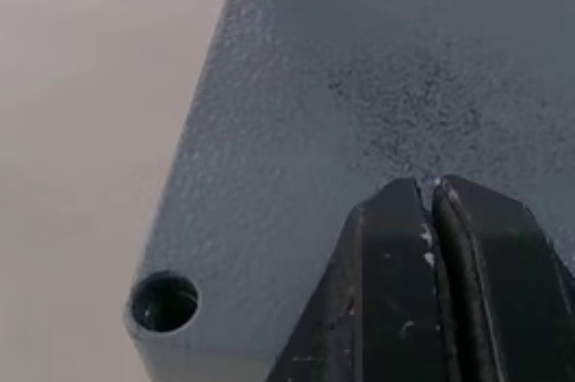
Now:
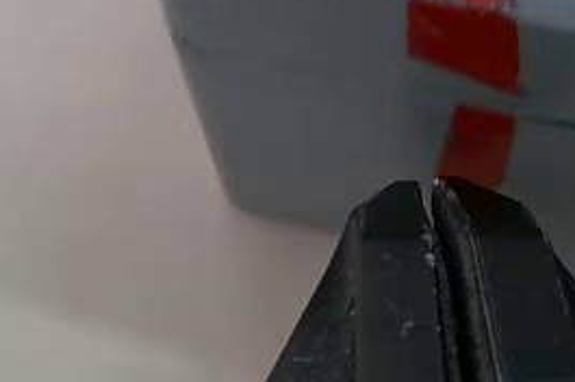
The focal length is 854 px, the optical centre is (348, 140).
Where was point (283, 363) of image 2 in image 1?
on the gripper
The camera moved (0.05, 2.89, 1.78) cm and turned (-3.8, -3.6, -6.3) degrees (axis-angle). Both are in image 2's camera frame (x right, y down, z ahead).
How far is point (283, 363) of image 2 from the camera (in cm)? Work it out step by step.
Same point in image 1: it moves with the camera, so can't triangulate
Depth by eye ≈ 6.9 cm
